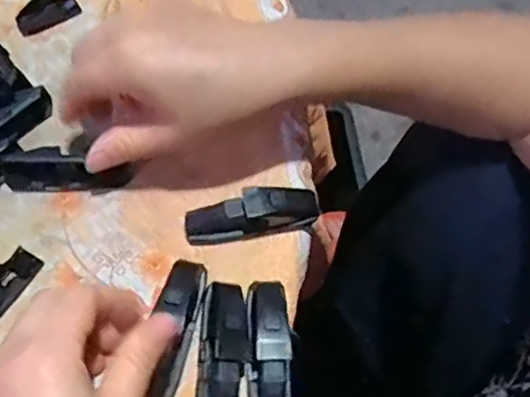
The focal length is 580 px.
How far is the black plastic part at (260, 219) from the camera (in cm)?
32.1
